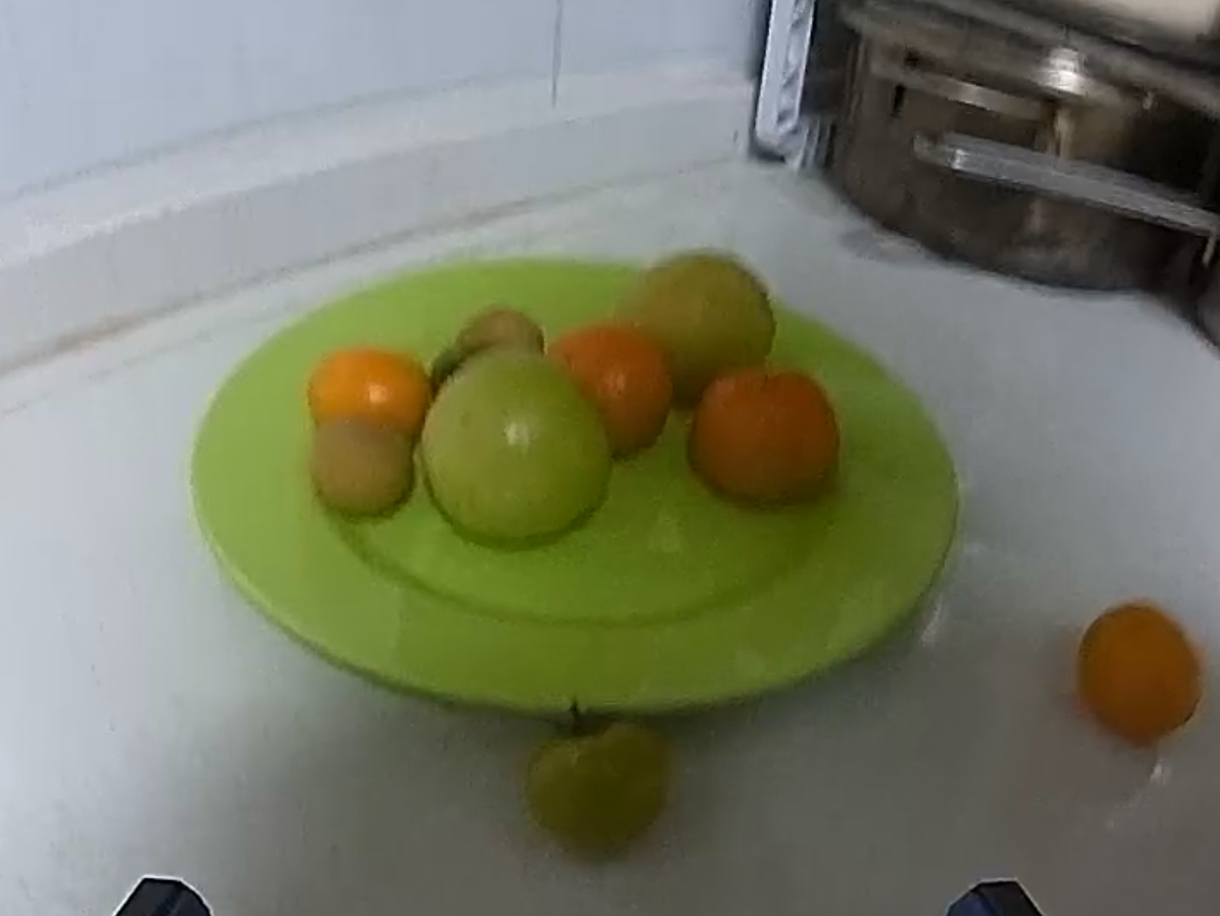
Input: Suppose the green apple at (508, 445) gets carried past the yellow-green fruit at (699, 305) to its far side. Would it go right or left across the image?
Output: Right.
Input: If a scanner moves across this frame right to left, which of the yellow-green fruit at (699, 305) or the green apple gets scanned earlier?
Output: The yellow-green fruit.
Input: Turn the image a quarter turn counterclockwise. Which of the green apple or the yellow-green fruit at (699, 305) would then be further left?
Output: The yellow-green fruit.
